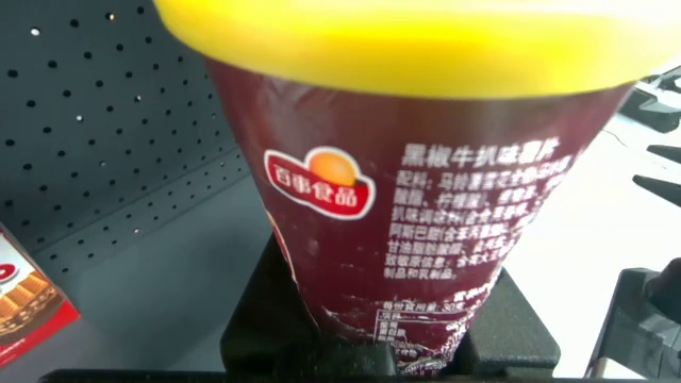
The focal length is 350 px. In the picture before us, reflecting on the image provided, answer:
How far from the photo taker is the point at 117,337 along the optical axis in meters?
0.316

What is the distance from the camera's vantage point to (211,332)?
334mm

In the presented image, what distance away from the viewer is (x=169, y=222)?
0.413 m

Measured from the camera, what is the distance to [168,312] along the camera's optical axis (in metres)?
0.341

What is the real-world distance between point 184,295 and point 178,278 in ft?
0.073

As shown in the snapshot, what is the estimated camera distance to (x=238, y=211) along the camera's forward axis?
0.445m

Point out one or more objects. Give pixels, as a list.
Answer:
- can (427, 213)

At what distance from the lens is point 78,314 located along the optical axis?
0.322 meters

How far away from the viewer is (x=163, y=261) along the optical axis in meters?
0.379

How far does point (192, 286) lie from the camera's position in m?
0.364

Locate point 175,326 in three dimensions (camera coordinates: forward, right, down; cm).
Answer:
(33.3, -15.9, 12.5)

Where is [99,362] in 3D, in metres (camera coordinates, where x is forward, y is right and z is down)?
(0.301, -0.209, 0.144)
